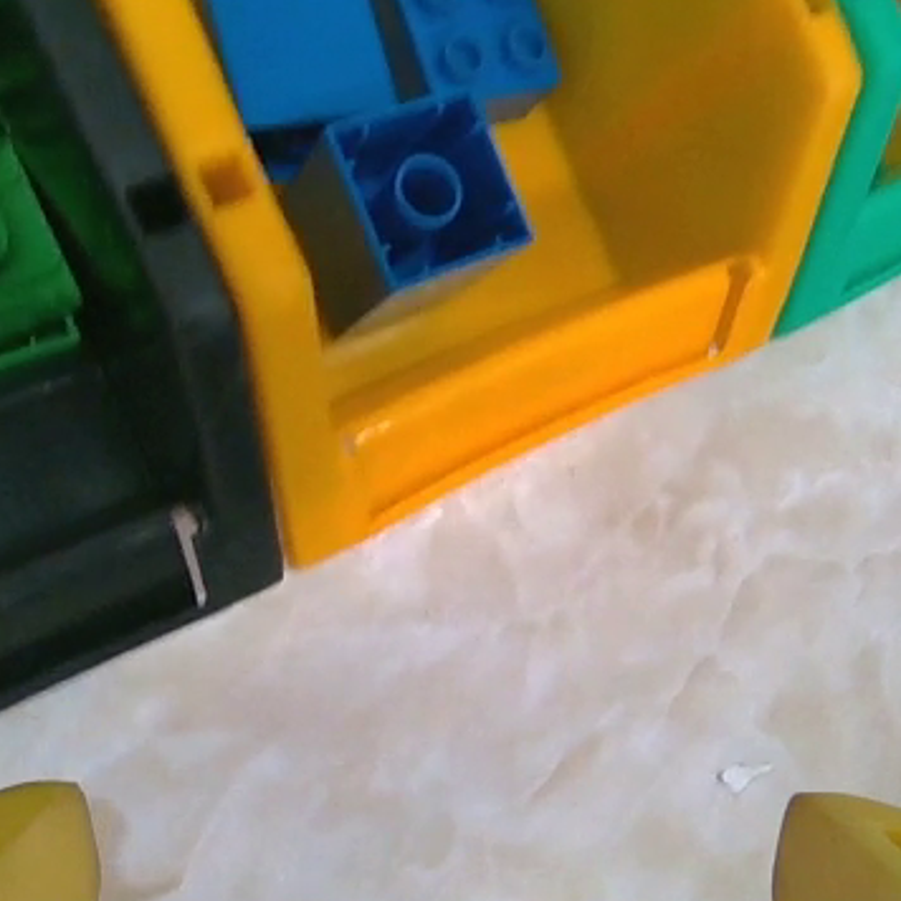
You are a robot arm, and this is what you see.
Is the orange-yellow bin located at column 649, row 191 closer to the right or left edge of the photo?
right
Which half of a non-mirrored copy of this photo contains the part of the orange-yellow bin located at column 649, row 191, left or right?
right
